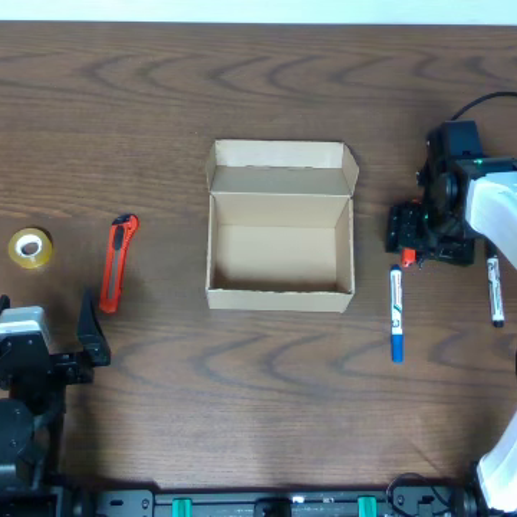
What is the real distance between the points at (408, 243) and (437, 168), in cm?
11.2
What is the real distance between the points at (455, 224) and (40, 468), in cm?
51.8
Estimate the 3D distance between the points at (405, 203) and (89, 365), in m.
0.45
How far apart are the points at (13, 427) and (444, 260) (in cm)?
56.6
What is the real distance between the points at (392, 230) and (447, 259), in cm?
8.0
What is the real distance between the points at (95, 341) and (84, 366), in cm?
2.9
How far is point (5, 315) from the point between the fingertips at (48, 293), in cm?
5.3
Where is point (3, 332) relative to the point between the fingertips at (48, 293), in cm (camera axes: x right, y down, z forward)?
-4.7, 4.3, -1.0
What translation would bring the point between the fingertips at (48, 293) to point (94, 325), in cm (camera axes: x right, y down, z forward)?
6.5, 3.1, -5.1
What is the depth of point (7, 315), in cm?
74.5
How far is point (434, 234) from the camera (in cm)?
81.5
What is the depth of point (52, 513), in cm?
61.7
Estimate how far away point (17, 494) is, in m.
0.63
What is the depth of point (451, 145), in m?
0.76
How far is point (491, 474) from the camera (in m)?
0.67
